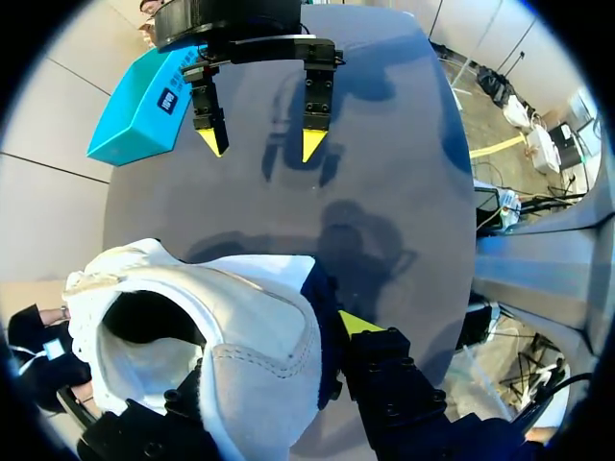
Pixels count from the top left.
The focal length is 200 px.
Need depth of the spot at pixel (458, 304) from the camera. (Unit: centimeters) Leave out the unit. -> 27.7
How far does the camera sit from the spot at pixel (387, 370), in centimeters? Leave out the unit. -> 5.7
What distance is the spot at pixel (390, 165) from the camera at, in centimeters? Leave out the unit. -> 30.6
